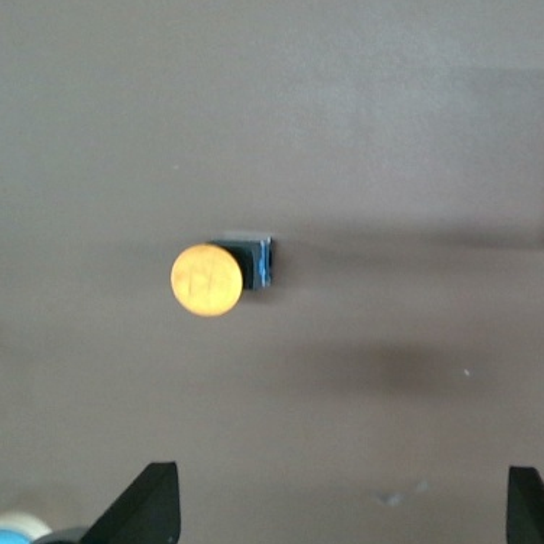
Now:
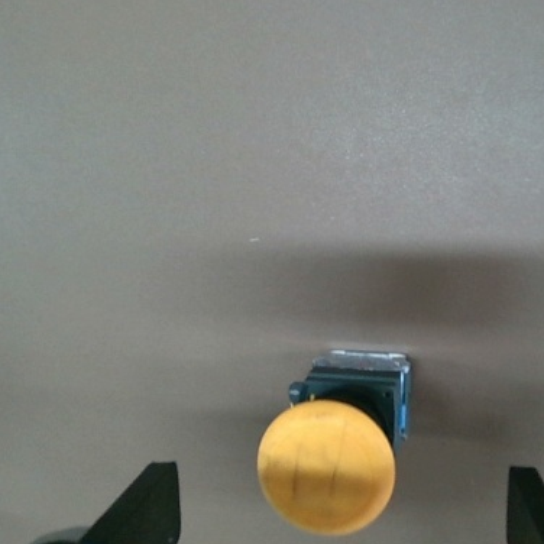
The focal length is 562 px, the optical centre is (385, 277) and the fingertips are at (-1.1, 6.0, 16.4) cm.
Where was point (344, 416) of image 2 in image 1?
[214, 252]
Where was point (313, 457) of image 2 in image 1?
[198, 272]
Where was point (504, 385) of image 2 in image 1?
[329, 255]
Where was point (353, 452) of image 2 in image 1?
[219, 269]
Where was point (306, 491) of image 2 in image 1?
[195, 291]
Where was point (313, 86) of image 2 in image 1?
[209, 71]
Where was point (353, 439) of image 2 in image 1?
[219, 262]
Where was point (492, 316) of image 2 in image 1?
[319, 214]
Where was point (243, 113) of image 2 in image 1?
[167, 88]
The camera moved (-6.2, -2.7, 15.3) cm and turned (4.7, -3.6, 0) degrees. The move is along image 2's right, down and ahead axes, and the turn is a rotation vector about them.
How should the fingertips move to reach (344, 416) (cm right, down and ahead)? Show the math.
In image 1: (214, 252)
Lens distortion: small
With the camera's turn undone = (214, 252) rotated by (-4.7, 3.6, 0) degrees = (252, 298)
Disparity in y = 298 - 416 = -118 px
Pixels from centre = 298 - 277 = 21 px
Depth = (focal length * move down - pixels from centre * move ahead) / disparity = (562 * (-2.7) - 21 * 15.3) / (-118) = (-1517.4 - 321.3) / (-118) = -1838.7 / (-118) = 15.6 cm
Right of the camera = (x - centre x) * depth / focal length = (344 - 385) * 15.6 / 562 = -1.1 cm
Down from the camera = (y - centre y) * depth / focal length = (416 - 277) * 15.6 / 562 = 3.9 cm
From the fingertips = (right, down, depth) - fingertips = (-1.1, 3.9, 15.6) - (-1.1, 6.0, 16.4) = (0.0, -2.1, -0.8) cm
Between the fingers? no
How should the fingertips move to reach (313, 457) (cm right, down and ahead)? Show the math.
In image 1: (198, 272)
Lens distortion: small
With the camera's turn undone = (198, 272) rotated by (-4.7, 3.6, 0) degrees = (236, 318)
Disparity in y = 318 - 457 = -139 px
Pixels from centre = 318 - 277 = 41 px
Depth = (focal length * move down - pixels from centre * move ahead) / disparity = (562 * (-2.7) - 41 * 15.3) / (-139) = (-1517.4 - 627.3) / (-139) = -2144.7 / (-139) = 15.4 cm
Right of the camera = (x - centre x) * depth / focal length = (313 - 385) * 15.4 / 562 = -2.0 cm
Down from the camera = (y - centre y) * depth / focal length = (457 - 277) * 15.4 / 562 = 4.9 cm
From the fingertips = (right, down, depth) - fingertips = (-2.0, 4.9, 15.4) - (-1.1, 6.0, 16.4) = (-0.9, -1.1, -1.0) cm
Between the fingers? maybe
